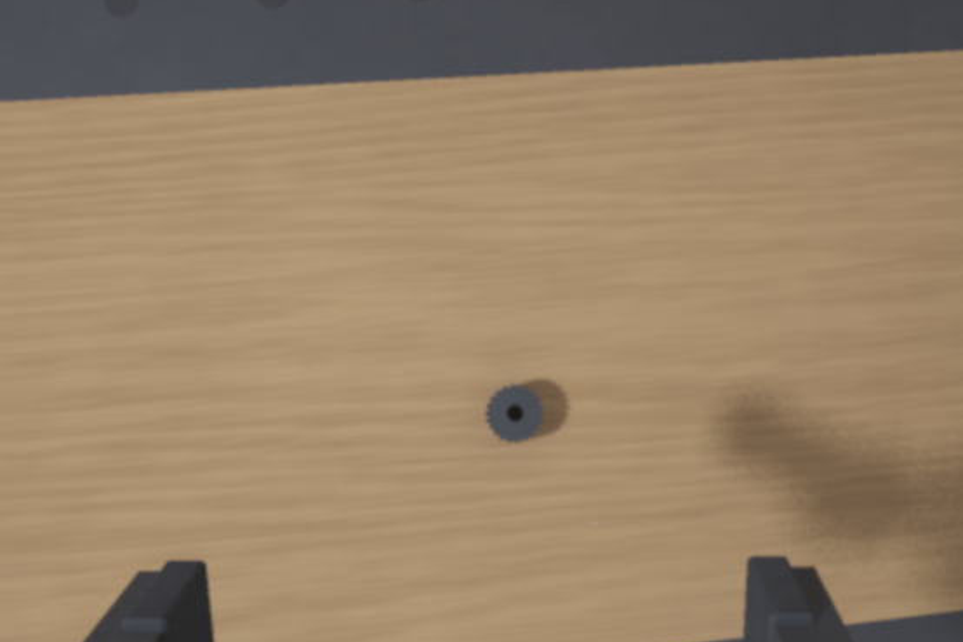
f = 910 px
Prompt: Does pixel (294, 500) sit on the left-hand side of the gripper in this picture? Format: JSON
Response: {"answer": true}

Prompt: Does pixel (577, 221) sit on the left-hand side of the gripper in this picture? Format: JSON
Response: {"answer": false}

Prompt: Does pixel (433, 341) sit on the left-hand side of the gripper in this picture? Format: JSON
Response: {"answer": true}

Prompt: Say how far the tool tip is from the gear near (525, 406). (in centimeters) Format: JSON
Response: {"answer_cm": 18.2}

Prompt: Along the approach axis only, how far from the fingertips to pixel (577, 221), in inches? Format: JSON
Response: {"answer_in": 8.8}

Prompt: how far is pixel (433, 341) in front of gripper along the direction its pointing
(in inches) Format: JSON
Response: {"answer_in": 7.9}

